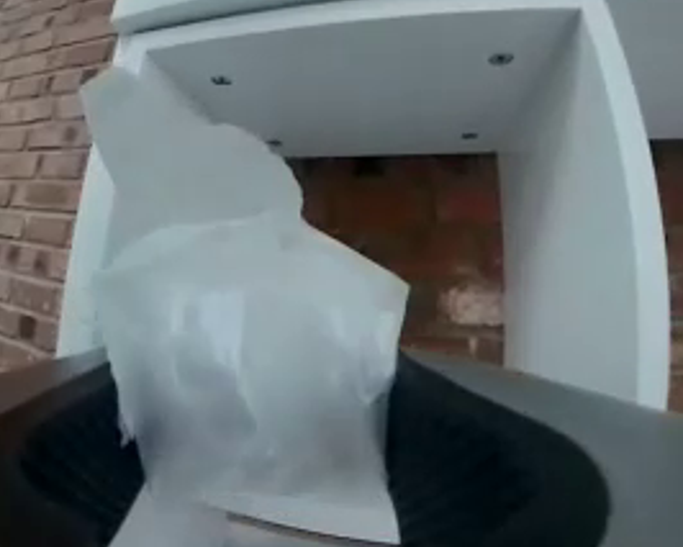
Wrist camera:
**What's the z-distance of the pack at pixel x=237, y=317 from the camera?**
7.6 cm

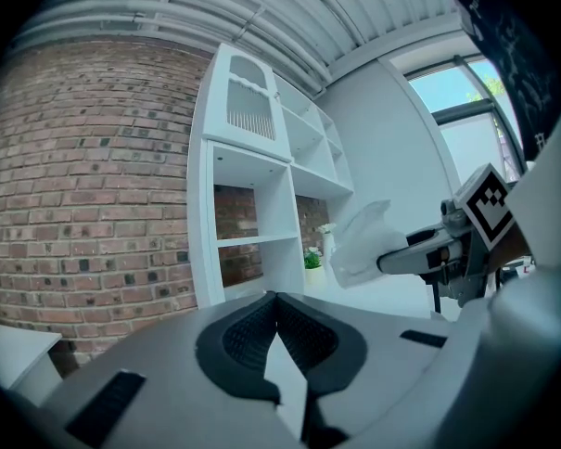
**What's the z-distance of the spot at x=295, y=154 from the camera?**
90.9 cm

